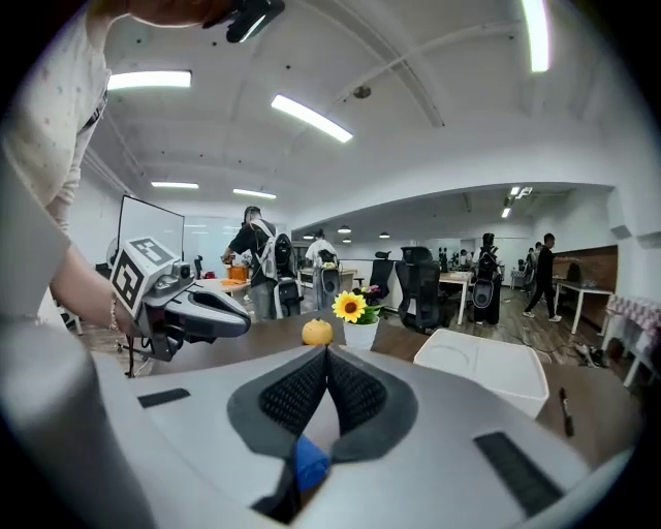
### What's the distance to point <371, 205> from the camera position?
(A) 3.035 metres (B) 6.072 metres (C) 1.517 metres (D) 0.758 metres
(A)

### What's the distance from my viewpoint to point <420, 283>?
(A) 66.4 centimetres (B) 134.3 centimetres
(B)

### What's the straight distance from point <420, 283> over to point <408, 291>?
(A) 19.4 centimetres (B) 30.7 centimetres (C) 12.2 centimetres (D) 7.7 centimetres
(A)

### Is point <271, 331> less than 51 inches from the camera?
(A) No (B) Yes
(B)

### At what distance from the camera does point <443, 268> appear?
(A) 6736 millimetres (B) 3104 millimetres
(B)

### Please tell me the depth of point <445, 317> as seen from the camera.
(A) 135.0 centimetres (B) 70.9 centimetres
(A)

